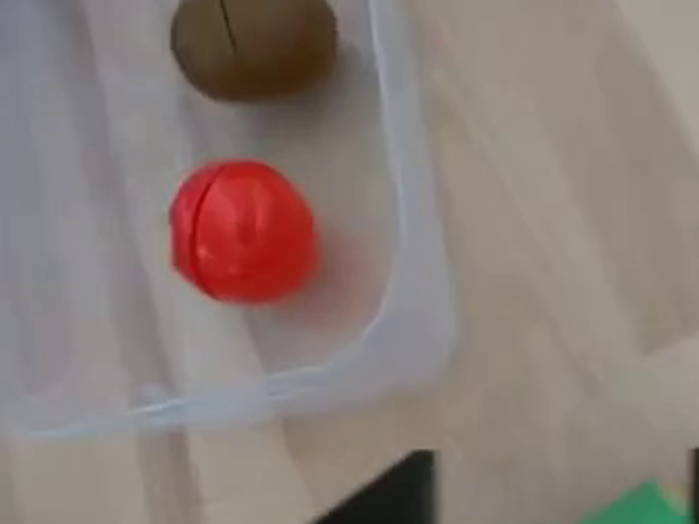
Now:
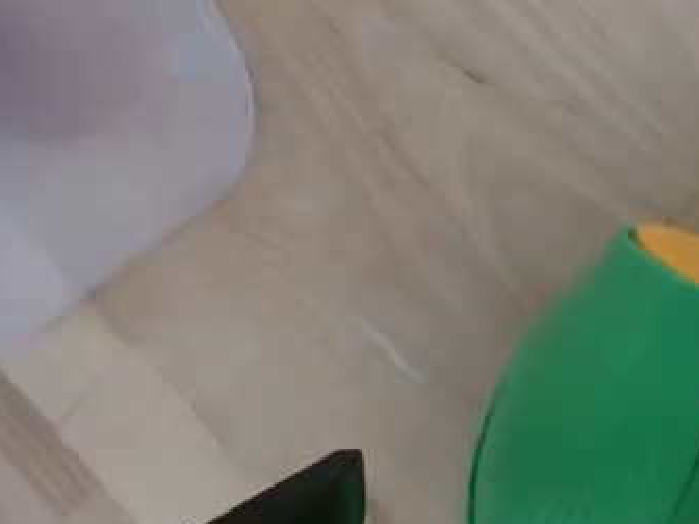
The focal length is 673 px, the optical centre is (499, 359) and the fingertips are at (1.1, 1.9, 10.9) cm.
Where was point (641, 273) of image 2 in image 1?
[653, 507]
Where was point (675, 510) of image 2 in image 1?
out of view
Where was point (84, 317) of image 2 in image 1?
[270, 433]
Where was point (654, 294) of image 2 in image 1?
[657, 517]
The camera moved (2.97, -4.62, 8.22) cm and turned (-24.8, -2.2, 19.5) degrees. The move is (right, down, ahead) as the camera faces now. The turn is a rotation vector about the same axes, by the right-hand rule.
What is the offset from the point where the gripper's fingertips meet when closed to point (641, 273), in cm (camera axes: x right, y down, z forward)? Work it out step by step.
Same point in image 1: (653, 507)
Lens distortion: small
With the camera's turn undone = (653, 507) rotated by (24.8, 2.2, -19.5) degrees = (674, 150)
Disparity in y = 150 - 273 = -123 px
Pixels from centre = 150 - 359 = -209 px
Depth = (focal length * move down - pixels from centre * move ahead) / disparity = (673 * (-4.62) - (-209) * 8.22) / (-123) = (-3109.26 - (-1717.98)) / (-123) = -1391.28 / (-123) = 11.3 cm
Right of the camera = (x - centre x) * depth / focal length = (641 - 499) * 11.3 / 673 = 2.4 cm
Down from the camera = (y - centre y) * depth / focal length = (273 - 359) * 11.3 / 673 = -1.4 cm
From the fingertips = (right, down, depth) - fingertips = (2.4, -1.4, 11.3) - (1.1, 1.9, 10.9) = (1.3, -3.3, 0.4) cm
Would closing now pinch that exact spot? no
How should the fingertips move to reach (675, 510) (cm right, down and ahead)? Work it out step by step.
Same point in image 1: out of view, so can't triangulate
Depth ≈ 11.0 cm
Right of the camera = (x - centre x) * depth / focal length = (675 - 499) * 11.0 / 673 = 2.9 cm
Down from the camera = (y - centre y) * depth / focal length = (510 - 359) * 11.0 / 673 = 2.5 cm
From the fingertips = (right, down, depth) - fingertips = (2.9, 2.5, 11.0) - (1.1, 1.9, 10.9) = (1.8, 0.6, 0.1) cm
Would closing now pinch that exact spot? yes
